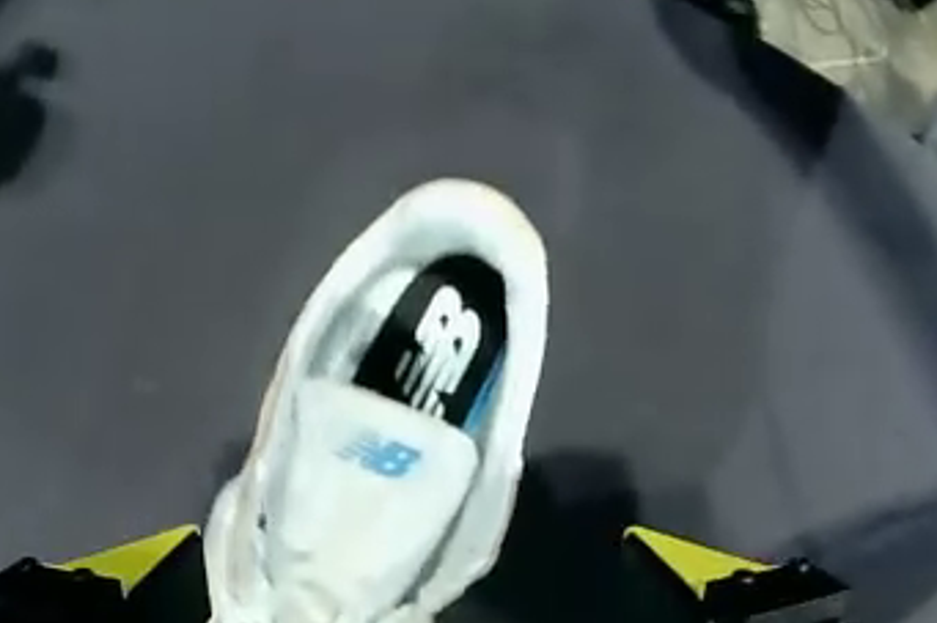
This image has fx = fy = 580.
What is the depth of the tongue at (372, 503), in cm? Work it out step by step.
Physical size ≈ 5.6 cm
Endpoints: (288, 470), (443, 532)
Size in the image = √((443 − 288)² + (532 − 470)²) = 167 px
Depth = focal length × physical size ÷ size in the image = 580 × 5.6 ÷ 167 = 19.4 cm
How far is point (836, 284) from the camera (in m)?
0.303
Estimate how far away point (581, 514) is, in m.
0.277
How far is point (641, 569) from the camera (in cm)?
9.1
